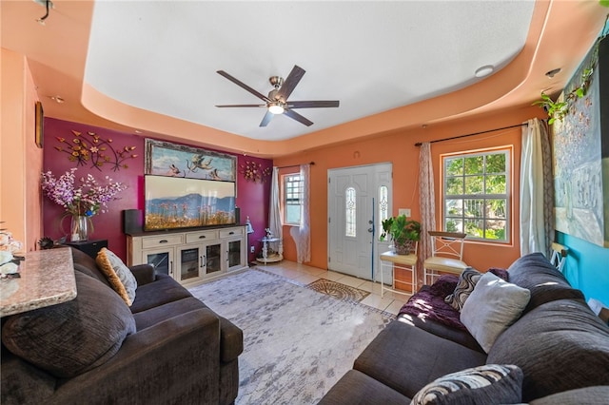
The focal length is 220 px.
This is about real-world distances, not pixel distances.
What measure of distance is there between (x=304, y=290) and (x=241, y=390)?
1.84m

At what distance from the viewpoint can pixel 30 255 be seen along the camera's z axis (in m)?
1.40

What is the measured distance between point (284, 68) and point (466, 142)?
2562mm

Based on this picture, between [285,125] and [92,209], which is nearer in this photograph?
[92,209]

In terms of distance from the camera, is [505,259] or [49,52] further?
[505,259]

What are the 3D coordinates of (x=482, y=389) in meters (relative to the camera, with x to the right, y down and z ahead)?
(0.59, 0.62, 0.74)

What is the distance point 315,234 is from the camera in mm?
4746

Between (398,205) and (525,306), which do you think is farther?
(398,205)

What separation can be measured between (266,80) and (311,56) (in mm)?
578

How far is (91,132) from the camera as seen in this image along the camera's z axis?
311cm

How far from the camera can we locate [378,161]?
149 inches

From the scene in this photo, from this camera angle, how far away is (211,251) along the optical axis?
4070 millimetres

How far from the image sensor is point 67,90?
2.17 metres

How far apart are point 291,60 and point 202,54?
31.6 inches

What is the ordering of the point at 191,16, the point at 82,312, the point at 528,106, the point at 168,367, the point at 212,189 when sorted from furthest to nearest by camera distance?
the point at 212,189, the point at 528,106, the point at 191,16, the point at 168,367, the point at 82,312

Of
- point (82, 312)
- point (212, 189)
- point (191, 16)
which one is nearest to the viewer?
point (82, 312)

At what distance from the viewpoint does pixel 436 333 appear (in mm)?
1584

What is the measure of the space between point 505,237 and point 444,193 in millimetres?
863

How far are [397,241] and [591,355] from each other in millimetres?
2561

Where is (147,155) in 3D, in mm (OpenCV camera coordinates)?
(-2537, -759, 3586)

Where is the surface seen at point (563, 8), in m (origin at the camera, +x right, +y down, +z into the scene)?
(1.45, -1.09, 1.24)

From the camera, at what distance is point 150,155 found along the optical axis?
3621 mm

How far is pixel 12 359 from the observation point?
0.85 metres
